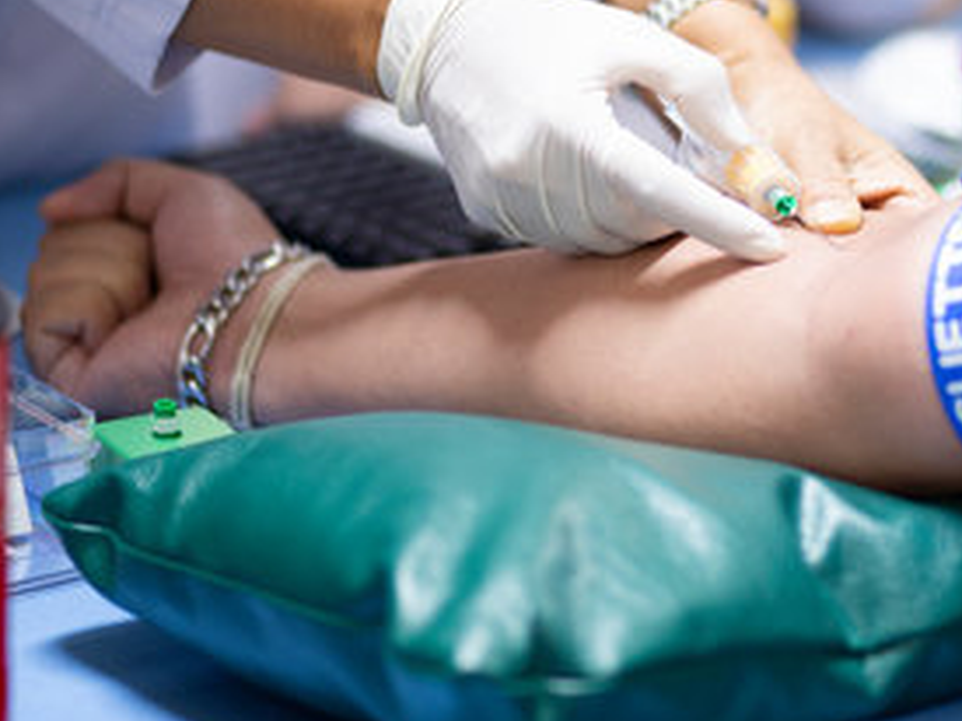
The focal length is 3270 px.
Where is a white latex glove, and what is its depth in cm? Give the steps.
Pixel: (557, 113)
Opposite edges: (390, 5), (781, 253)
Apparent size = √((781 - 390)² + (253 - 5)²) = 463 px
Physical size ≈ 15.4 cm
Depth = focal length · physical size / apparent size = 3270 · 15.4 / 463 = 108.8 cm
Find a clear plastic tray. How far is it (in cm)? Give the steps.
Pixel: (36, 474)
Opposite edges: (29, 589), (47, 386)
Apparent size = √((47 - 29)² + (589 - 386)²) = 204 px
Physical size ≈ 6.4 cm
Depth = focal length · physical size / apparent size = 3270 · 6.4 / 204 = 102.6 cm
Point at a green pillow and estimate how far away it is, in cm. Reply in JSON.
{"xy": [645, 582], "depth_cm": 91.2}
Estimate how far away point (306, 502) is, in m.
0.94
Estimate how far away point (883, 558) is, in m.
0.95
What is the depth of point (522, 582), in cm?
90.2
